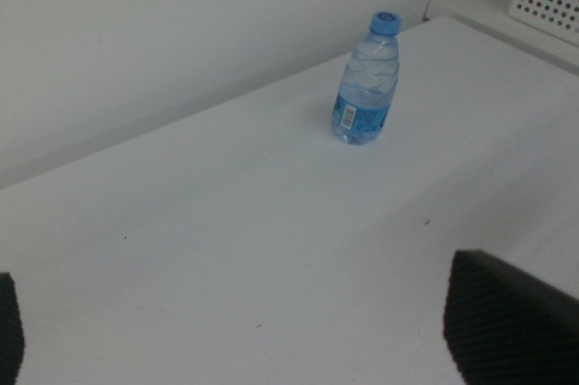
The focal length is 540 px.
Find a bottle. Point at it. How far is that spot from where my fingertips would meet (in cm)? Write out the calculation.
Where the fingertips would meet: at (233, 302), depth ≈ 11.9 cm
Bottle: at (368, 79), depth ≈ 63.4 cm
Ahead = object depth - fingertip depth = 63.4 - 11.9 = 51.5 cm
Right of the fingertips ≈ 17.3 cm
Down from the fingertips ≈ -13.7 cm
Total distance = √(ahead² + right² + down²) = √(51.5² + 17.3² + (-13.7)²) = 56.0 cm
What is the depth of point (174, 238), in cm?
57.2
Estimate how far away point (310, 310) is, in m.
0.513
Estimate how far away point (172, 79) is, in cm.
73.5
